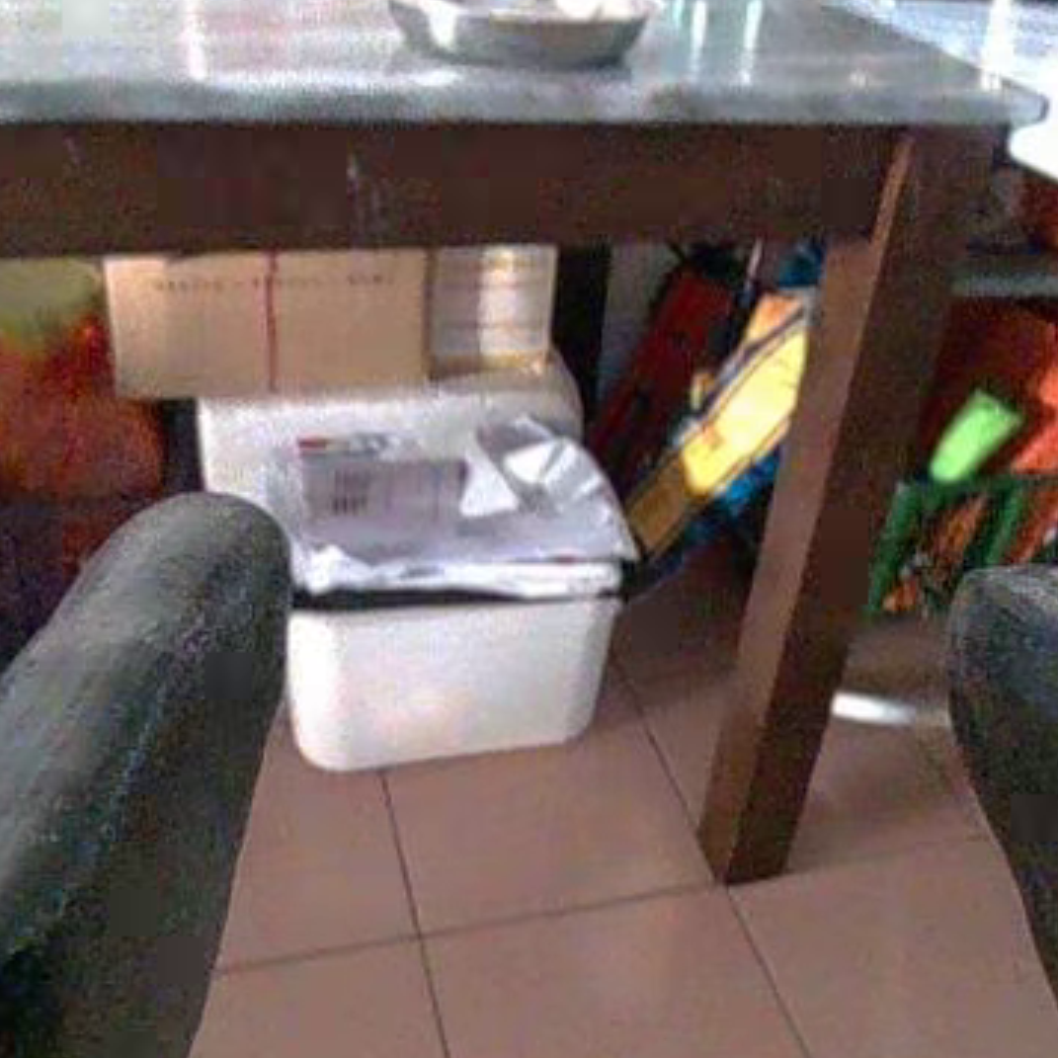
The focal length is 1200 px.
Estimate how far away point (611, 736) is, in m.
1.244
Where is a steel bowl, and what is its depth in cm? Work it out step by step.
Location: (520, 34)
Edges: (390, 6), (645, 21)
Size in the image = √((645 - 390)² + (21 - 6)²) = 255 px
Actual size ≈ 13.3 cm
Distance from the camera = focal length · actual size / size in the image = 1200 · 13.3 / 255 = 62.6 cm
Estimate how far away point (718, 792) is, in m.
1.064
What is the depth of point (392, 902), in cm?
105.1
